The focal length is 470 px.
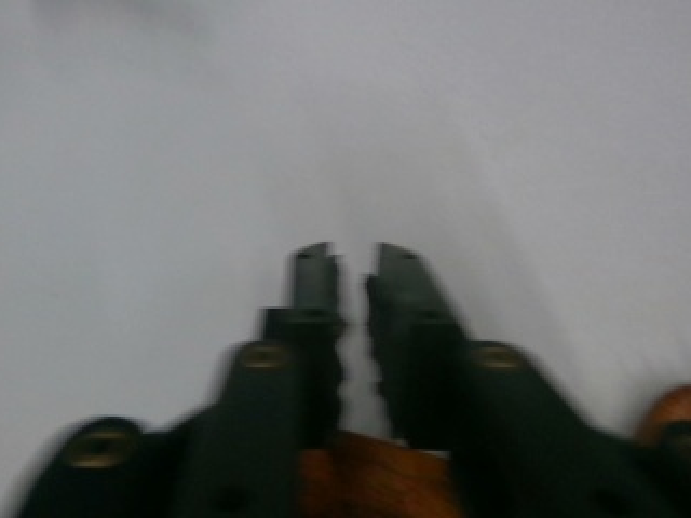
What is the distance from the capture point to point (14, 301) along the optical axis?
133mm

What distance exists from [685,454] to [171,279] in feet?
0.417

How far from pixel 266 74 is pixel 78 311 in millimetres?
113

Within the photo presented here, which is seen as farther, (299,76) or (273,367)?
(299,76)

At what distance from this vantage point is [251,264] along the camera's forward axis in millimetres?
148

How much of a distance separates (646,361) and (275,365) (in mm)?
131

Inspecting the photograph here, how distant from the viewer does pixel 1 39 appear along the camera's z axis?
0.578ft

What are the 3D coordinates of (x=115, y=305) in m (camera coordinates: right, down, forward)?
(-0.070, 0.014, 0.136)

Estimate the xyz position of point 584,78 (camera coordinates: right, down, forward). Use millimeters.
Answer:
(99, -75, 203)

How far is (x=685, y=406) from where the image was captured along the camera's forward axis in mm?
118

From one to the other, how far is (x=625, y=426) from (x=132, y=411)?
0.139 metres

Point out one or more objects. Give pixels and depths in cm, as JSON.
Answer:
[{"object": "brown handle", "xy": [368, 473], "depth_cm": 8.9}]

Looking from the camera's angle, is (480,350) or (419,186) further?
(419,186)

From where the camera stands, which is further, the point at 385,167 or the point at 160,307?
the point at 385,167

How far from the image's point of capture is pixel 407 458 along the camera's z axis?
91 mm

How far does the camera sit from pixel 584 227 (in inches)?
6.67

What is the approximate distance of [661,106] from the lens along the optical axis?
0.659 ft

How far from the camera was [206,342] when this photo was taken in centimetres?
13.5
